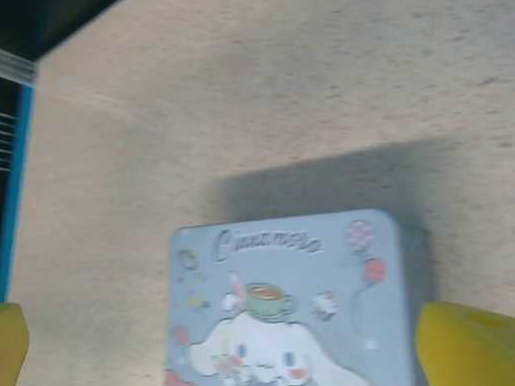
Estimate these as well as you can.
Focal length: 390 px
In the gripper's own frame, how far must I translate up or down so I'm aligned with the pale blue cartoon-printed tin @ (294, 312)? Down by 0.100 metres
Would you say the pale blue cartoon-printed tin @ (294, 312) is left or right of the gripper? Right
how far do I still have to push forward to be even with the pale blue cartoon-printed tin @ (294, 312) 0.102 metres
